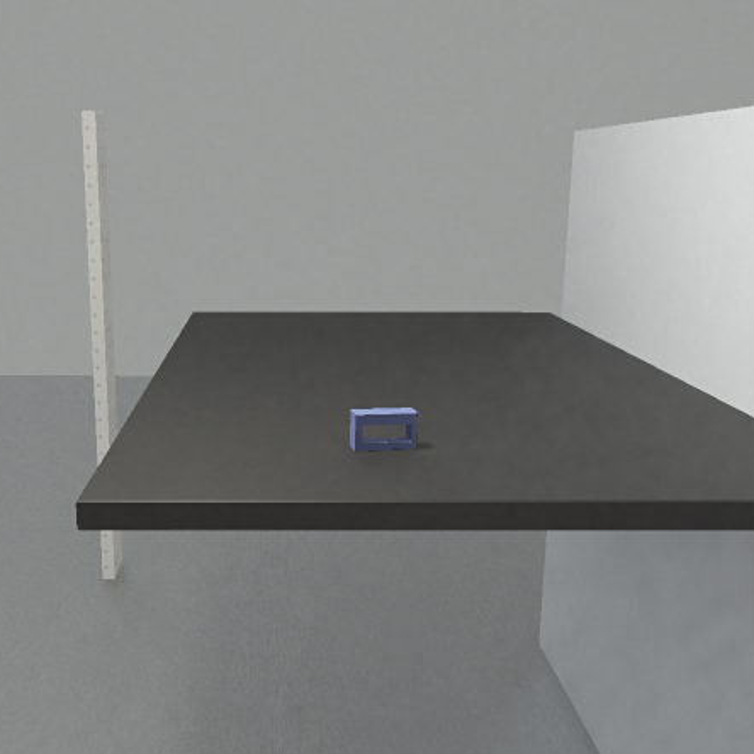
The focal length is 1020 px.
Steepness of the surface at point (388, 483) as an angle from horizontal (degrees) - 0 degrees
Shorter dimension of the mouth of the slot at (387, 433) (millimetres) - 20 mm
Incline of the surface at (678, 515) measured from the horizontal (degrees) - 90 degrees
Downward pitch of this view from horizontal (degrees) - 11 degrees
